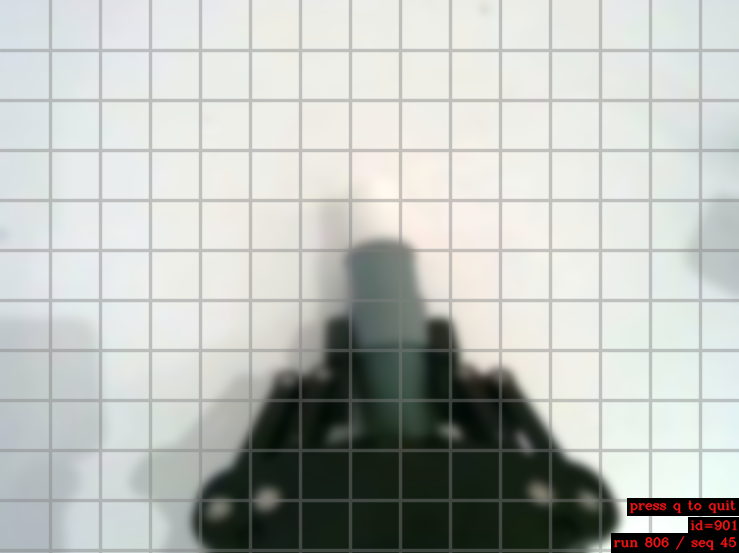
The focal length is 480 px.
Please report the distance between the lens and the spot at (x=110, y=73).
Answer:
The camera is 193 millimeters from the spot at (x=110, y=73).
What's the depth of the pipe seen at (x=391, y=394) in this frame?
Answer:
I'd estimate 142 millimeters.
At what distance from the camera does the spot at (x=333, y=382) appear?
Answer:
Roughly 140 millimeters from the viewpoint.
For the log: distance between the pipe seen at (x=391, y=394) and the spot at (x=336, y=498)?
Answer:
approx 52 millimeters
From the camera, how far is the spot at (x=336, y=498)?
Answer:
It's about 93 millimeters away.
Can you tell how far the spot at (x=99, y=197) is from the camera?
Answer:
173 millimeters.
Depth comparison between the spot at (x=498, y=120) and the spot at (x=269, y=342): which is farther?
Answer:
Looks like the spot at (x=498, y=120).
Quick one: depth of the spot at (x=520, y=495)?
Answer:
Maybe 94 millimeters.
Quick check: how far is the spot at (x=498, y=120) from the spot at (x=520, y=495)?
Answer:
Somewhere around 171 millimeters.
